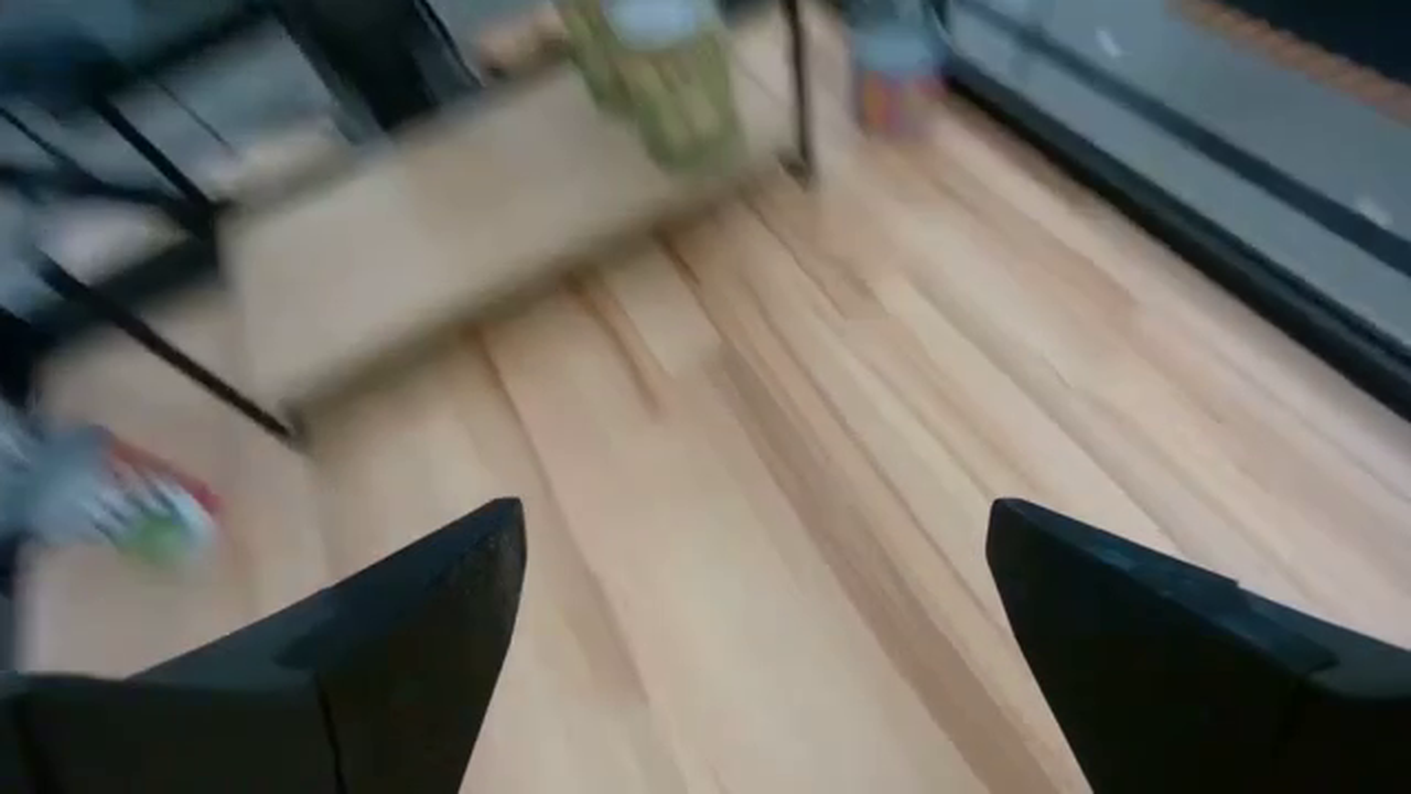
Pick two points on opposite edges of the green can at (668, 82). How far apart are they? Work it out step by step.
Actual size ≈ 6.3 cm
Endpoints: (630, 91), (731, 69)
Size in the image = √((731 - 630)² + (91 - 69)²) = 103 px
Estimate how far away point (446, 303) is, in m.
0.461
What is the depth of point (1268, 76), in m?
1.603
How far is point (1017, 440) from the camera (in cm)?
38.3
